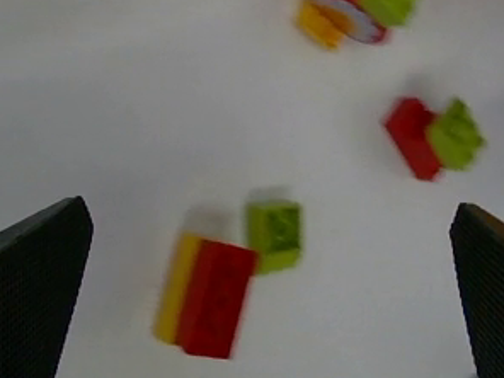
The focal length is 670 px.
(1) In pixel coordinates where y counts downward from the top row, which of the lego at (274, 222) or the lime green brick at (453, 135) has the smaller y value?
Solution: the lime green brick
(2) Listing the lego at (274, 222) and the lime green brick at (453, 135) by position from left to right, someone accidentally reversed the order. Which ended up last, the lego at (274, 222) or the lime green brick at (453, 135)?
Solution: the lego
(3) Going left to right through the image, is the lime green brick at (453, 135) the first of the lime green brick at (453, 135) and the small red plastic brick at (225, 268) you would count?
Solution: no
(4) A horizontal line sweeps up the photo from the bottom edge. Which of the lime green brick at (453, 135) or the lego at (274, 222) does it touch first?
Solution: the lego
